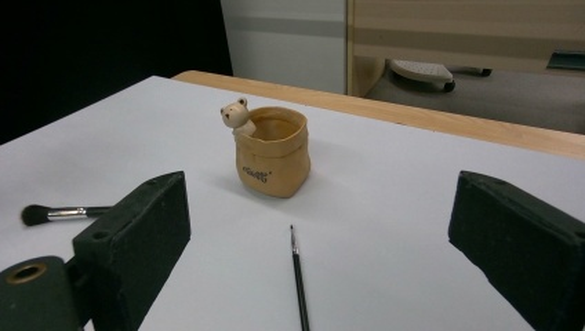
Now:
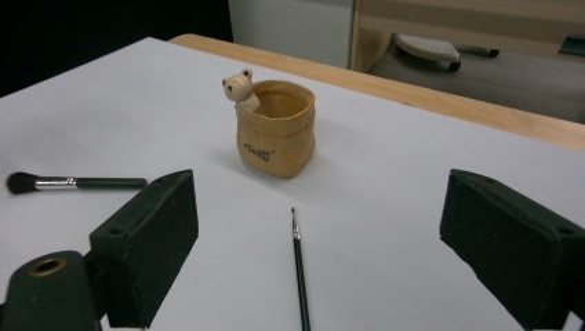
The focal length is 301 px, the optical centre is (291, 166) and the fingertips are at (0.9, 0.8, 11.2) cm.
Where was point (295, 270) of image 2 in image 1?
[295, 284]
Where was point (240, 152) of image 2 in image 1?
[240, 175]
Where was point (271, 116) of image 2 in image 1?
[266, 139]
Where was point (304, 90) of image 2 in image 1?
[296, 114]
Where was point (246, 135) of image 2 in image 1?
[244, 159]
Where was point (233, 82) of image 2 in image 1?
[230, 109]
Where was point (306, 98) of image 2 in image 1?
[299, 121]
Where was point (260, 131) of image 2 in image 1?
[256, 154]
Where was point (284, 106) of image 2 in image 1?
[279, 130]
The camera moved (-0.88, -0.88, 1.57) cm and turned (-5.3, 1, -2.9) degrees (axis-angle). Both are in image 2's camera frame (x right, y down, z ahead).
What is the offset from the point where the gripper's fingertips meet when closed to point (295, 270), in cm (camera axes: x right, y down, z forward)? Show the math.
In image 1: (295, 284)
Lens distortion: small
Corrected for the turn = (295, 284) rotated by (5.3, -1, 2.9) degrees = (285, 253)
Parallax in y = 253 - 270 = -17 px
Pixels from centre = 253 - 166 = 87 px
Depth = (focal length * move down - pixels from centre * move ahead) / parallax = (301 * (-0.88) - 87 * 1.57) / (-17) = (-264.88 - 136.59) / (-17) = -401.47 / (-17) = 23.6 cm
Right of the camera = (x - centre x) * depth / focal length = (295 - 291) * 23.6 / 301 = 0.3 cm
Down from the camera = (y - centre y) * depth / focal length = (270 - 166) * 23.6 / 301 = 8.2 cm
From the fingertips = (right, down, depth) - fingertips = (0.3, 8.2, 23.6) - (0.9, 0.8, 11.2) = (-0.6, 7.4, 12.4) cm
Between the fingers? no
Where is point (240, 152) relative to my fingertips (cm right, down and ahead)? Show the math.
In image 1: (240, 175)
Lens distortion: small
Corrected for the turn = (240, 175) rotated by (5.3, -1, 2.9) degrees = (235, 144)
Parallax in y = 144 - 152 = -8 px, too small to triangulate
Depth by eye ~ 32.1 cm
Right of the camera = (x - centre x) * depth / focal length = (240 - 291) * 32.1 / 301 = -5.4 cm
Down from the camera = (y - centre y) * depth / focal length = (152 - 166) * 32.1 / 301 = -1.5 cm
From the fingertips = (right, down, depth) - fingertips = (-5.4, -1.5, 32.1) - (0.9, 0.8, 11.2) = (-6.3, -2.3, 20.9) cm
Between the fingers? no
